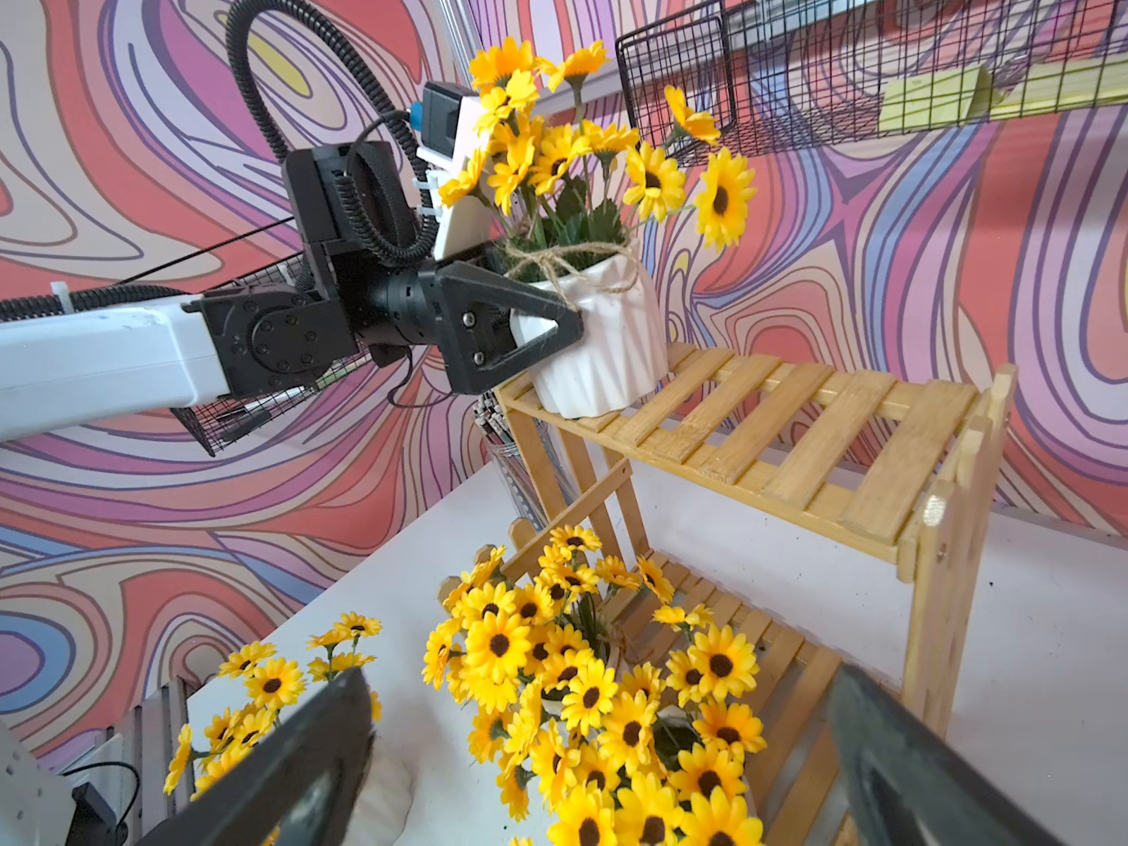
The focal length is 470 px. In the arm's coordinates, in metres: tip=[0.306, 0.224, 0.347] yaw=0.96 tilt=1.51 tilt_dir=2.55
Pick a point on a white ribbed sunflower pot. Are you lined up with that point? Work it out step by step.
White ribbed sunflower pot: at (601, 374)
Going straight down, the gripper lands: below the picture
Gap right in the picture: about -0.011 m
Gap up in the picture: about 0.200 m
Picture right, in the arm's axes = (cos(yaw), sin(yaw)) = (cos(0.96), sin(0.96)) = (0.574, 0.819)
Picture up, in the arm's axes = (-sin(yaw), cos(yaw)) = (-0.819, 0.574)
Move = gap right * picture right + gap up * picture up = -0.011 * (0.574, 0.819) + 0.200 * (-0.819, 0.574) = (-0.170, 0.106) m
New position = tip + move = (0.306, 0.224) + (-0.170, 0.106) = (0.136, 0.330) m
Distance to move = sqrt((-0.170)^2 + 0.106^2) = 0.200 m
Lined up (within 0.02 m)? 0.200 >= 0.02, so no
